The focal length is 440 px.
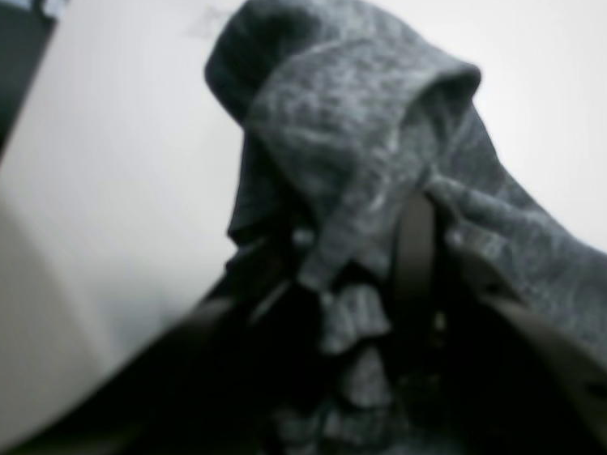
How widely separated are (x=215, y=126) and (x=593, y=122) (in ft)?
0.72

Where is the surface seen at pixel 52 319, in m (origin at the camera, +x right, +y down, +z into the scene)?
(-0.115, 0.043, 0.220)

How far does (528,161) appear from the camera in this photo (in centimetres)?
23.9

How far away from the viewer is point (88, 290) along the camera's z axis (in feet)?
0.73

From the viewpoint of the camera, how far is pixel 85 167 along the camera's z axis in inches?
9.46

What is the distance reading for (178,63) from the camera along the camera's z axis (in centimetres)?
25.6

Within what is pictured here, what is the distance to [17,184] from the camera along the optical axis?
9.37 inches

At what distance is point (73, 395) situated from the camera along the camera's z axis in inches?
8.27

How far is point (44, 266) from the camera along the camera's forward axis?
0.743 ft

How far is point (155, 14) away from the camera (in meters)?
0.27

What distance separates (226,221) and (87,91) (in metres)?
0.10

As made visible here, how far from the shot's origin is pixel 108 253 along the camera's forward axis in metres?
0.23

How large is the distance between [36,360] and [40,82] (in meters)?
0.14

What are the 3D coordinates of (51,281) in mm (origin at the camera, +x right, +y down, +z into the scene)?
(-117, 26, 225)

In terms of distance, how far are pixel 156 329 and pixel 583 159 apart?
25.0cm

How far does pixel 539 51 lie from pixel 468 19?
0.05 metres

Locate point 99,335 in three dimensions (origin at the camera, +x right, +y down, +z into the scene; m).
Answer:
(-0.093, 0.051, 0.217)

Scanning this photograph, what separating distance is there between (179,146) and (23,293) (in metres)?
0.10
